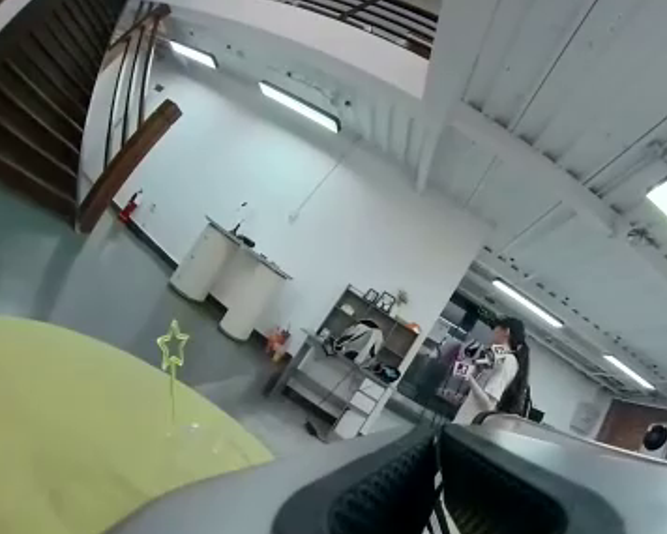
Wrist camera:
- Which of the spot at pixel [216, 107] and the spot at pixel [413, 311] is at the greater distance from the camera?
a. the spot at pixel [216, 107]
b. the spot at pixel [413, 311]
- a
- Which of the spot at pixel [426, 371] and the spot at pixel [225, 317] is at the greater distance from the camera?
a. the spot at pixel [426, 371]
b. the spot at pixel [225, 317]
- a
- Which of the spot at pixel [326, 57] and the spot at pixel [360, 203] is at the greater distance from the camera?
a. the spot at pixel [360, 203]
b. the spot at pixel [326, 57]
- a
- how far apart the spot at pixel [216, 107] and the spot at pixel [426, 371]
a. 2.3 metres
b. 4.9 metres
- b
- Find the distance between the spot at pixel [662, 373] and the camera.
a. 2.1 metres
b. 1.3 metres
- a
